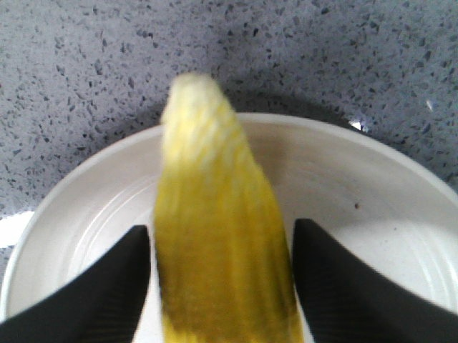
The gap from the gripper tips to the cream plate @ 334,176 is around 50 millimetres.
